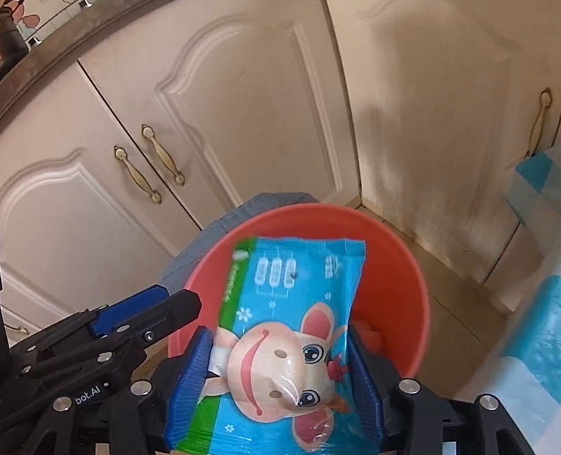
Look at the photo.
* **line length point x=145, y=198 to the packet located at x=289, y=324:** 42 cm
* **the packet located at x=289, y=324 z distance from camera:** 11 cm
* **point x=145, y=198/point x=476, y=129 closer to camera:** Point x=476, y=129
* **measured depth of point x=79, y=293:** 44 cm
